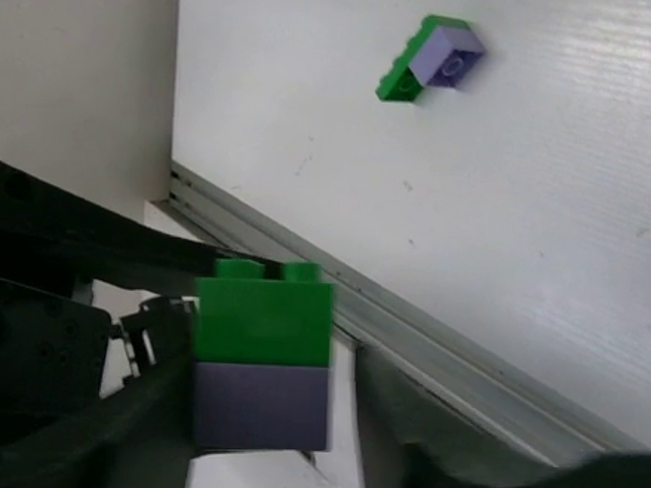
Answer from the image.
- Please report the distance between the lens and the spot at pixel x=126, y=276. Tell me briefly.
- 17.6 cm or so.
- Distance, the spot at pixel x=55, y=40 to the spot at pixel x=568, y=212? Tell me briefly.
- 58.8 cm
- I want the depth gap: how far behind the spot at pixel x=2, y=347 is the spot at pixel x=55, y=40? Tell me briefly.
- 49.0 cm.
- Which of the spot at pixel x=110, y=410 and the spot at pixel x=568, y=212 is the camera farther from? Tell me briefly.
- The spot at pixel x=568, y=212 is farther.
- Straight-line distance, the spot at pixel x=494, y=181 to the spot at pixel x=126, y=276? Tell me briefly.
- I get 26.4 cm.
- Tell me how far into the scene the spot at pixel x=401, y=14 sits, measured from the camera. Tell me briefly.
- Roughly 42.0 cm.
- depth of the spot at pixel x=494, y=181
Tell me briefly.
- It's about 37.5 cm away.
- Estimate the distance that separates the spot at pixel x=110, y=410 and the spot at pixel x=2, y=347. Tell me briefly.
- approx 9.7 cm
